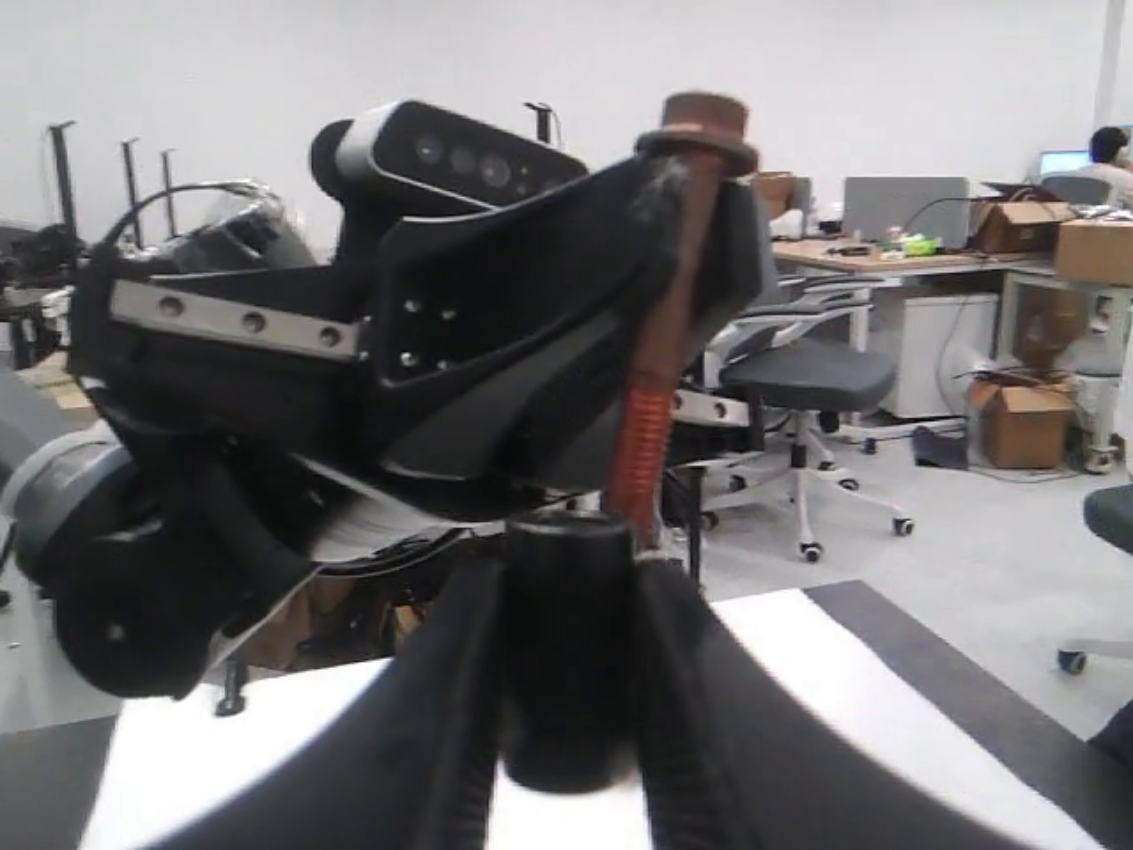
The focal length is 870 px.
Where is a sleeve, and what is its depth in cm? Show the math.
Location: (567, 647)
Edge pixels: (567, 510), (567, 794)
Apparent span = 794 - 510 = 284 px
Real span ~ 3.5 cm
Depth = focal length * real span / apparent span = 870 * 3.5 / 284 = 10.7 cm
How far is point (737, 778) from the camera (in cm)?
7.0
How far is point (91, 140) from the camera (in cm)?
368.5
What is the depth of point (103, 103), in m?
3.675
